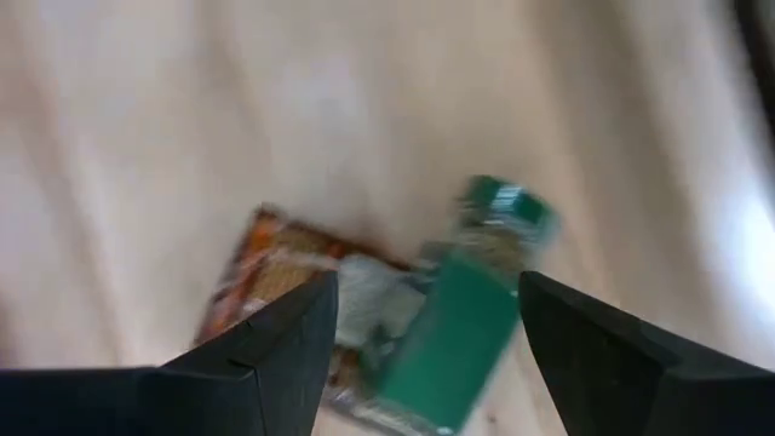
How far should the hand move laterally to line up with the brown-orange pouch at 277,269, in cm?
left: 6.4 cm
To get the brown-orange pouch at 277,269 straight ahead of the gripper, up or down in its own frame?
down
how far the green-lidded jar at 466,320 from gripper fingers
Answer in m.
~0.049 m
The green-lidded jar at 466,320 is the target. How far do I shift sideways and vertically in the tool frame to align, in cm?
right: 1.8 cm, down: 3.3 cm
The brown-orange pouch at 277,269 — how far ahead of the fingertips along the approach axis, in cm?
~6.6 cm
